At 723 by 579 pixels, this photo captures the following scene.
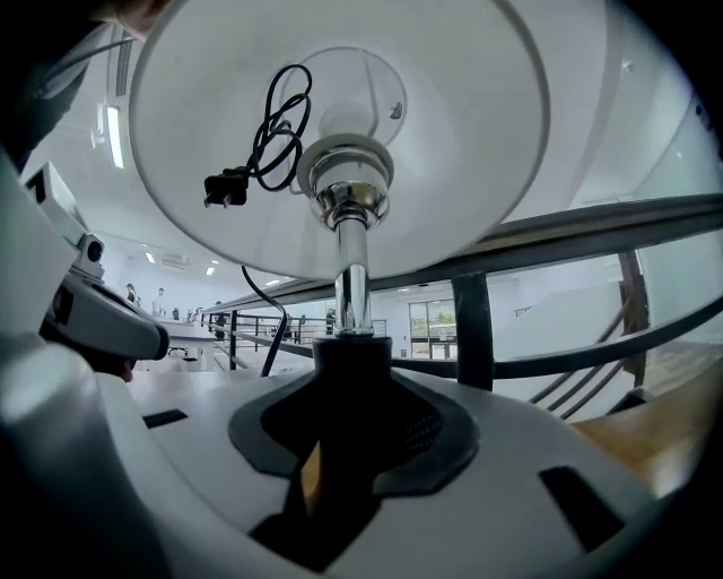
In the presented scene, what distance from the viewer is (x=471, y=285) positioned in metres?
0.25

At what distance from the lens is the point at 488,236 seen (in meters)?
0.23

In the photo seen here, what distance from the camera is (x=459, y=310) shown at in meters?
0.25

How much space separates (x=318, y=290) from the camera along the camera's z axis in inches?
18.52
